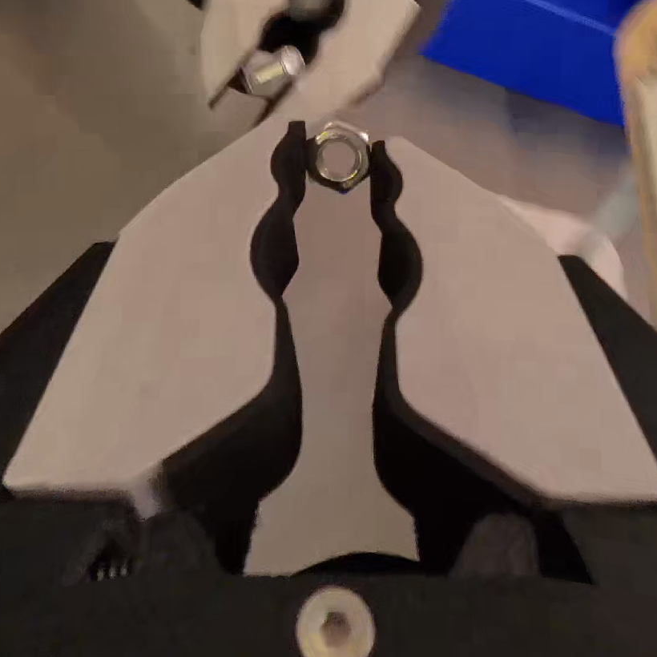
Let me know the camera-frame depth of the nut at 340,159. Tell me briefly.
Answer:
Depth: 12.9 cm.
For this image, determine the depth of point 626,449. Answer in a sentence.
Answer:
I'd estimate 7.3 cm.
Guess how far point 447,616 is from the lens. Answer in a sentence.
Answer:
It's roughly 5.8 cm from the lens.
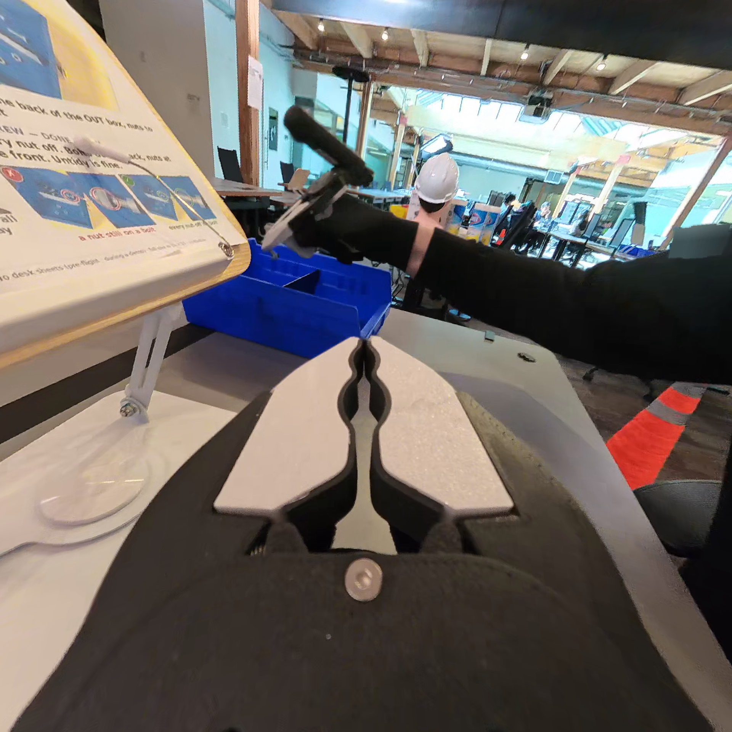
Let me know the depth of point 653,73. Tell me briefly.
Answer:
Depth: 447.4 cm.
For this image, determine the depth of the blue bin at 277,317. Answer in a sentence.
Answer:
I'd estimate 42.1 cm.
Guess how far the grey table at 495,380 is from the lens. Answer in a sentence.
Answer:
It's roughly 49.8 cm from the lens.
